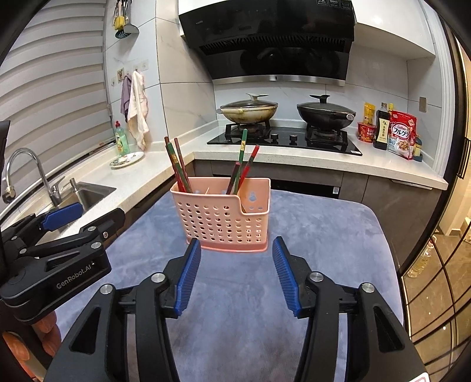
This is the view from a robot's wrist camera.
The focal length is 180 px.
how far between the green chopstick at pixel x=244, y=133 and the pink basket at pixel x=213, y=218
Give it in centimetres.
16.4cm
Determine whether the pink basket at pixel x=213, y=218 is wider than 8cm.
Yes
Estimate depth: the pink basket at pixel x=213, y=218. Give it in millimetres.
337mm
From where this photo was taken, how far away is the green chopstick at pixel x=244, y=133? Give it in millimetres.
304mm
